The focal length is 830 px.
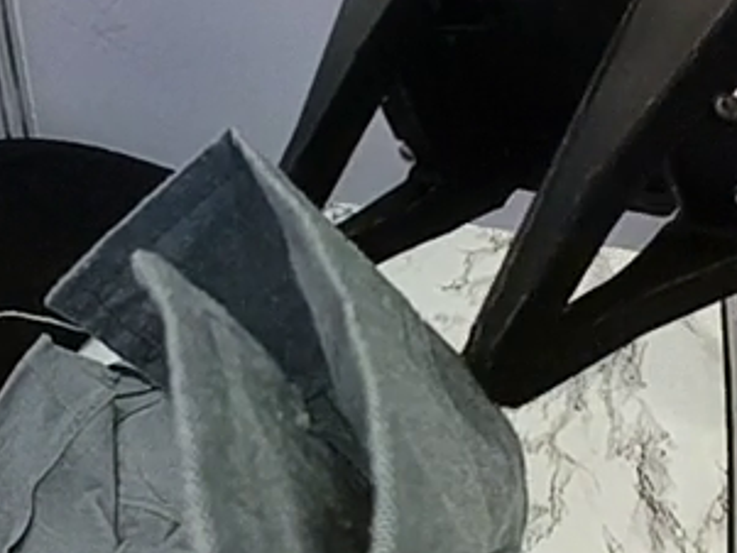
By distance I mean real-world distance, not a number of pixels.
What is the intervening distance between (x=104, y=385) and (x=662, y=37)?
0.43 m

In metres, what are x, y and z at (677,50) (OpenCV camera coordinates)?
(0.049, -0.036, 0.123)

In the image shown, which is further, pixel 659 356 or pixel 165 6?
pixel 165 6

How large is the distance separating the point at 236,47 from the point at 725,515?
0.56 m

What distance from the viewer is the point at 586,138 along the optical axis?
0.415ft

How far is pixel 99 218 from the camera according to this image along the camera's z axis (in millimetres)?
640

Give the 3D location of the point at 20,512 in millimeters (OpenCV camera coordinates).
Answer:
(-187, 127, 406)

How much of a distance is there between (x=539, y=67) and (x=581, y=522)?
0.32 metres

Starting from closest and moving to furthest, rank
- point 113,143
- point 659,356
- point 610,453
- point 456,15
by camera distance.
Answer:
point 456,15 → point 610,453 → point 659,356 → point 113,143

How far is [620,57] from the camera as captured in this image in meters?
0.13

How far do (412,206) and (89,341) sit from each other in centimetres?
41.2

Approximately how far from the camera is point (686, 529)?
1.377 ft

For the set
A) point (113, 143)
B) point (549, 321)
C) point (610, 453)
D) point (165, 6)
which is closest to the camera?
point (549, 321)

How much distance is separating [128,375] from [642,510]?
0.32 m

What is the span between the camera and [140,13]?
73.6 cm

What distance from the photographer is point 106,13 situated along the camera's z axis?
74.9cm

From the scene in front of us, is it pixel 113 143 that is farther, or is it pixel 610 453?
pixel 113 143

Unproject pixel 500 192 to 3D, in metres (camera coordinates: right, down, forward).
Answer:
(0.034, -0.022, 0.209)

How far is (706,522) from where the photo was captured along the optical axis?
0.42 metres

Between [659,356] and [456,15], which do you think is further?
[659,356]

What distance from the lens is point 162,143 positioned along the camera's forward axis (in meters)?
0.81

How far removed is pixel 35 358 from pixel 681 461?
0.39 metres

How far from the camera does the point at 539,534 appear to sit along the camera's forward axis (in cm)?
42.3
